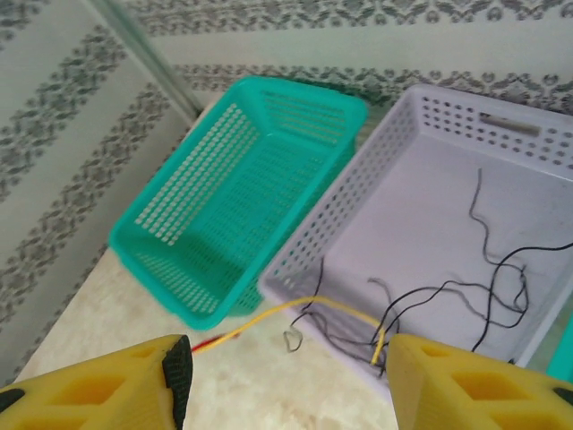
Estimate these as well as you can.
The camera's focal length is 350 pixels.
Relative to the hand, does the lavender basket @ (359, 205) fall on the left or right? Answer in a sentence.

Pretty sure it's right.

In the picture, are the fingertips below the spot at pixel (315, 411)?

No.

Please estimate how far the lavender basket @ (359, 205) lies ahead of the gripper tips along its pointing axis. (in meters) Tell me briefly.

Close to 0.382m.

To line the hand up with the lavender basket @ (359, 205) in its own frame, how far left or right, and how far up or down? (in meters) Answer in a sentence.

It's 0.102m to the right and 0.125m down.

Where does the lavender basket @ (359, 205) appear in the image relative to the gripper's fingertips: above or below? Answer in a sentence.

The lavender basket @ (359, 205) appears above the gripper's fingertips in the image.

